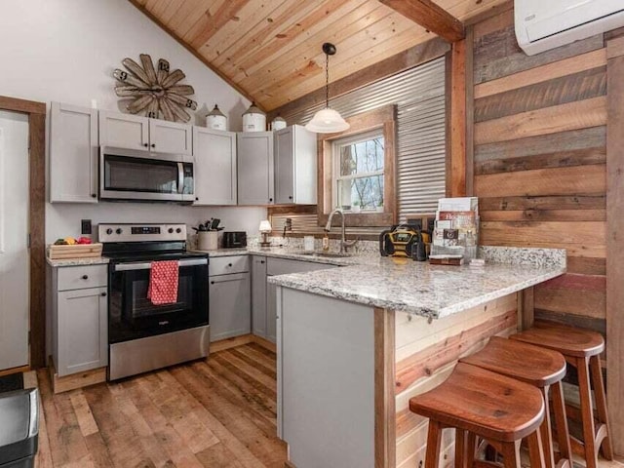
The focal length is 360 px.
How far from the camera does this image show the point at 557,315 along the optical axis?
80.4 inches

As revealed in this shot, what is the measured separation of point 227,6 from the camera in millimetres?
3039

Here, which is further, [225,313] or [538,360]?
[225,313]

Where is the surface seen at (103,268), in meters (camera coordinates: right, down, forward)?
(-1.57, 0.26, 2.70)

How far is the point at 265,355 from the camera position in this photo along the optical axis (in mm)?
3256

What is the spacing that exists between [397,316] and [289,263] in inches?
73.3

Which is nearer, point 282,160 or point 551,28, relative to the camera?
point 551,28

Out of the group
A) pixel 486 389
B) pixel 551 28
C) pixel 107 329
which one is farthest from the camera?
pixel 107 329

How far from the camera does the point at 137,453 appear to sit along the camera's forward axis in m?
1.87

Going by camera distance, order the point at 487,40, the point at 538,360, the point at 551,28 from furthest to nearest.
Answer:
the point at 487,40
the point at 551,28
the point at 538,360

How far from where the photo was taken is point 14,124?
2938mm

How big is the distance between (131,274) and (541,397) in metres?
2.70

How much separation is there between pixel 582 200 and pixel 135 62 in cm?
381

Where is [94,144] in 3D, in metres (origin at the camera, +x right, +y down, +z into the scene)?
(-1.80, -0.74, 2.95)

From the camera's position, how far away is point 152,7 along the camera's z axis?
3.47m

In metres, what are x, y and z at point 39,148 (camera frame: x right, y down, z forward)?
(-2.29, -0.72, 3.00)

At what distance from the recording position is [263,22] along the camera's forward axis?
309cm

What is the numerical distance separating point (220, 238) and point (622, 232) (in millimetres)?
3381

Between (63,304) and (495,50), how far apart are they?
339cm

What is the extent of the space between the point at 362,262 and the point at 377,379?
128cm

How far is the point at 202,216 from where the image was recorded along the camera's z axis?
12.7 ft

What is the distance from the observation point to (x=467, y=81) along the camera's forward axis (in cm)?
239

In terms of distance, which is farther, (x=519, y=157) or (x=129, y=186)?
(x=129, y=186)
